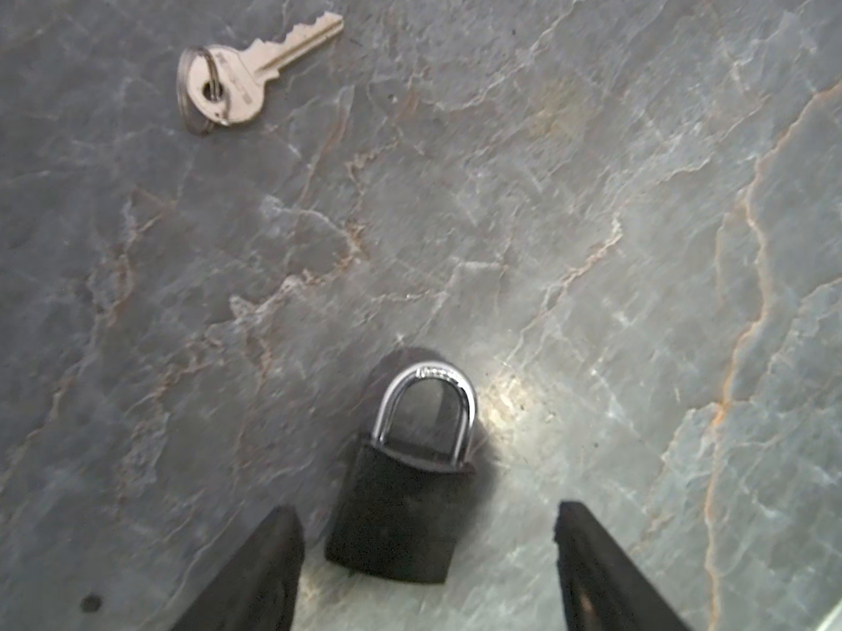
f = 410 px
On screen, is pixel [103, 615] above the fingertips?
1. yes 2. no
2
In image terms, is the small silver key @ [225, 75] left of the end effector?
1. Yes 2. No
1
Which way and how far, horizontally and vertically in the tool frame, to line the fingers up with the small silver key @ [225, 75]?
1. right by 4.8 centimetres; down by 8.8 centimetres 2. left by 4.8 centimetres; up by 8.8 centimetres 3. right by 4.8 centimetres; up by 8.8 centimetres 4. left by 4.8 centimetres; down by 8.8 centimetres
2
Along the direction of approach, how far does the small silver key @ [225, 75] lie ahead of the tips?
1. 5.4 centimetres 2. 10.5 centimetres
1
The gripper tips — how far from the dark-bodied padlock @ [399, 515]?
0.9 centimetres
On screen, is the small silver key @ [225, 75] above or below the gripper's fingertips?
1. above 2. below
1
